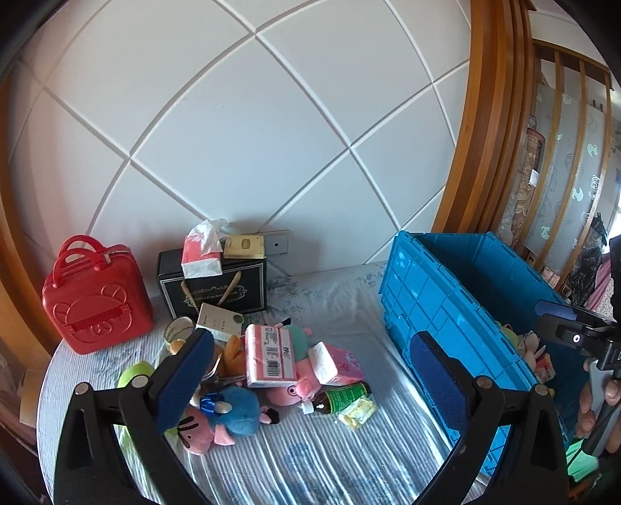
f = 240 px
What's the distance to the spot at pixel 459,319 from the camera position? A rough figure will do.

342mm

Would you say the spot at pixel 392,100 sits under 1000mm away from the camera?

yes

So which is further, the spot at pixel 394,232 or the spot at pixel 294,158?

the spot at pixel 394,232

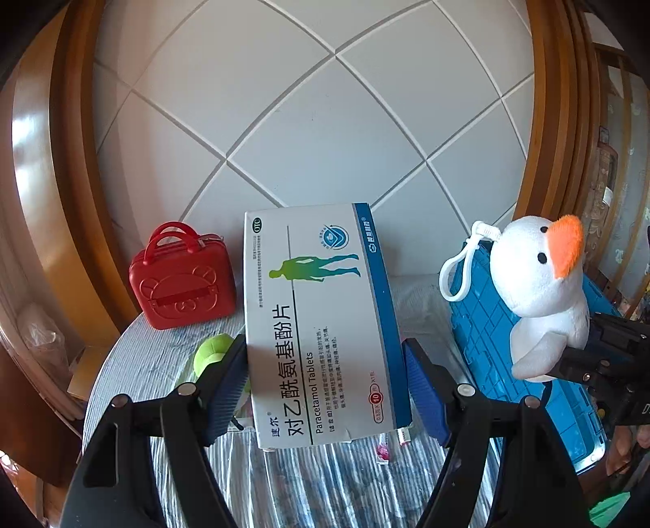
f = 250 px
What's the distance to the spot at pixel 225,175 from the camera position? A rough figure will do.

632mm

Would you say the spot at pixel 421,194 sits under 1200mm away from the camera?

yes

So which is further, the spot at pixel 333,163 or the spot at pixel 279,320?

the spot at pixel 333,163

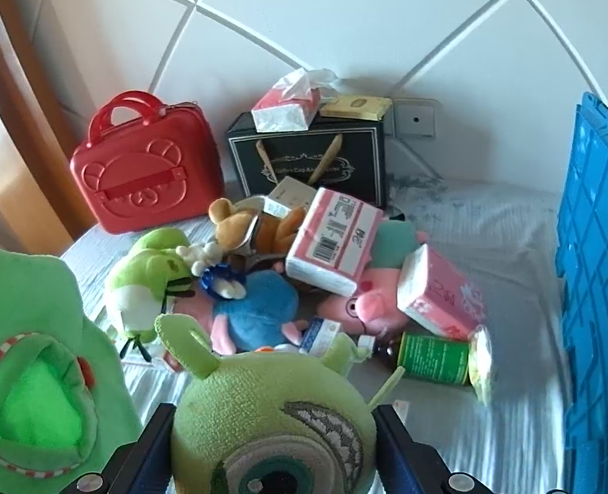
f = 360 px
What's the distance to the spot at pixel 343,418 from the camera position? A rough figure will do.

90mm

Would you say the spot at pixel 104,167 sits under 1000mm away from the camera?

yes

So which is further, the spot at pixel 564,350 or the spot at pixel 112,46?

the spot at pixel 112,46

